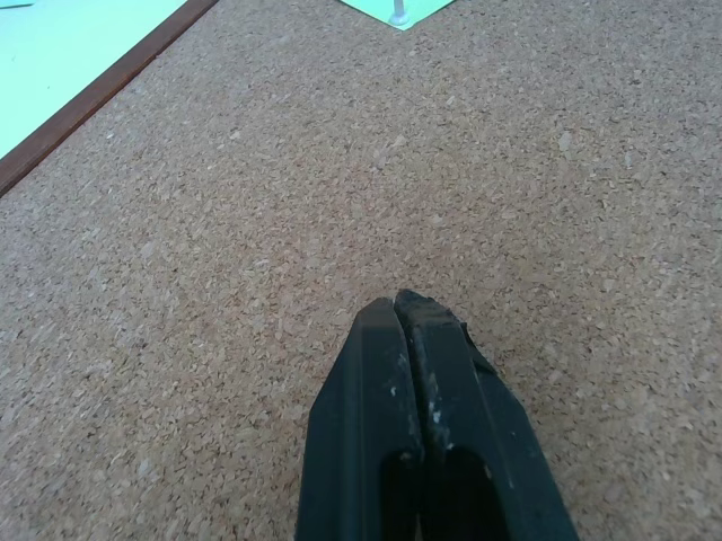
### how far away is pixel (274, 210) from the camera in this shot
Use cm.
Maybe 13.4 cm.

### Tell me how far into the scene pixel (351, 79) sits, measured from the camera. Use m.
I'd say 0.165 m.

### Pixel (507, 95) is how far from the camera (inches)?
5.6 in from the camera.

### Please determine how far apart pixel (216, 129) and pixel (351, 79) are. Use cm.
Somewhere around 5.4 cm.

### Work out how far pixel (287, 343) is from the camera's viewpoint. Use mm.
Looks like 108 mm.

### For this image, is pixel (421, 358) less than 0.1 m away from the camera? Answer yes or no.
Yes.

